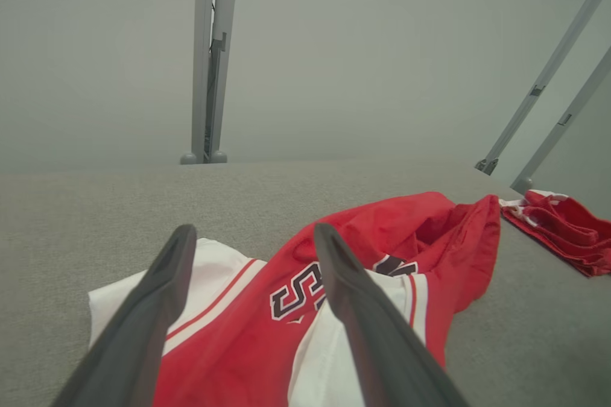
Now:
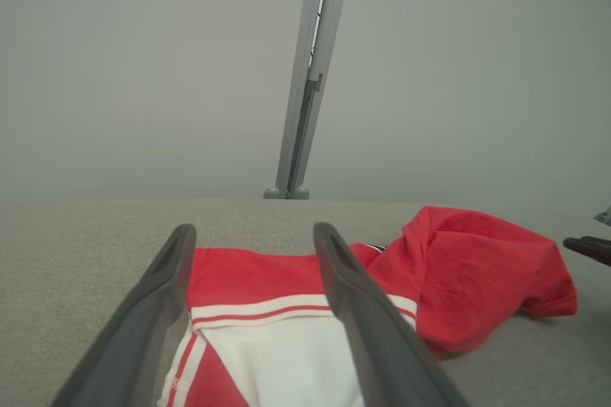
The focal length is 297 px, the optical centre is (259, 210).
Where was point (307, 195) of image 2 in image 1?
[225, 159]
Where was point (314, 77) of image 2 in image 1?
[218, 36]
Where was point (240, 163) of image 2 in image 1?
[150, 130]
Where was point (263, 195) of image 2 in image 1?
[180, 161]
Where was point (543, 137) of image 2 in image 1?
[433, 94]
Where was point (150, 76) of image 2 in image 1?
[30, 35]
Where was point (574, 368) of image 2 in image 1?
hidden
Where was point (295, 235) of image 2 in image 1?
[197, 199]
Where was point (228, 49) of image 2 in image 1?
[119, 4]
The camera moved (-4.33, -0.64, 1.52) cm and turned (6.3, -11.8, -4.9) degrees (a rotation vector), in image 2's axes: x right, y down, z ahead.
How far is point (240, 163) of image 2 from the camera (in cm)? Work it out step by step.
Same point in image 1: (150, 130)
Lens distortion: small
With the camera's turn undone = (150, 130) rotated by (-6.3, 11.8, 4.9) degrees = (222, 161)
Shift in x = 222 - 240 = -18 px
Pixels from centre = 222 - 259 = -37 px
Depth = (focal length * move right - pixels from centre * move ahead) / shift = (297 * (-4.33) - (-37) * 1.52) / (-18) = (-1286.01 - (-56.24)) / (-18) = -1229.77 / (-18) = 68.3 cm
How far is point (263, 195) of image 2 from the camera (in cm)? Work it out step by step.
Same point in image 1: (180, 161)
Lens distortion: small
With the camera's turn undone = (180, 161) rotated by (-6.3, 11.8, 4.9) degrees = (246, 191)
Shift in x = 246 - 263 = -17 px
Pixels from centre = 246 - 259 = -13 px
Depth = (focal length * move right - pixels from centre * move ahead) / shift = (297 * (-4.33) - (-13) * 1.52) / (-17) = (-1286.01 - (-19.76)) / (-17) = -1266.25 / (-17) = 74.5 cm
